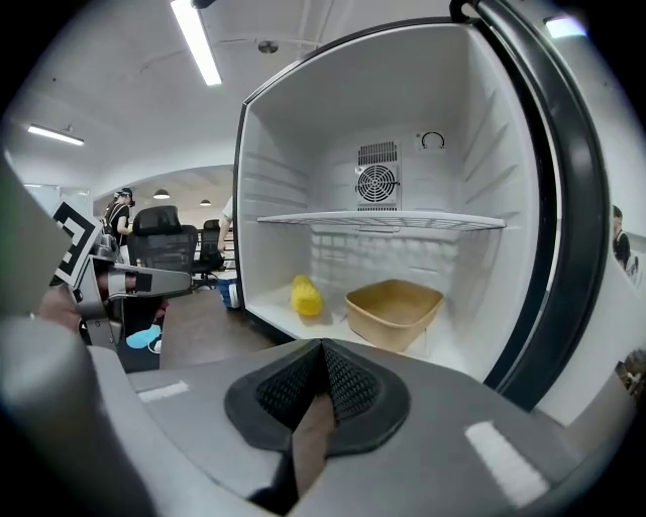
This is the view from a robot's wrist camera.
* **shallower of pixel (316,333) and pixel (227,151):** pixel (316,333)
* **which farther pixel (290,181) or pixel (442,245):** pixel (290,181)
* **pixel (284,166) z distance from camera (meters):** 0.306
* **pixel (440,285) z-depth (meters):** 0.260
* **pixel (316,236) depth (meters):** 0.412
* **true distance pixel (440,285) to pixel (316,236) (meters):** 0.317
